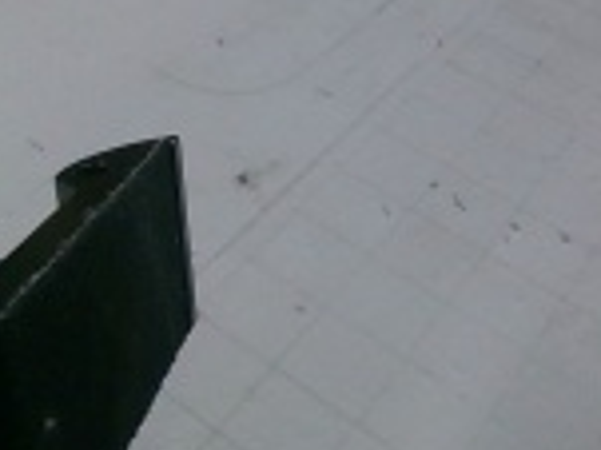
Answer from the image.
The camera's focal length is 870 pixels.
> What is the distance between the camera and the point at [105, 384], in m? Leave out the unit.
0.084
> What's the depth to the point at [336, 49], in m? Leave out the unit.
0.276
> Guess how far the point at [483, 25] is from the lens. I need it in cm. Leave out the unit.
28.7
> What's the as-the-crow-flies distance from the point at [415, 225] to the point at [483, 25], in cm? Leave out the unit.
9.3
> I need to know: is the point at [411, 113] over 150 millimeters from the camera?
yes
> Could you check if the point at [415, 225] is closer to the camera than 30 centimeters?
yes
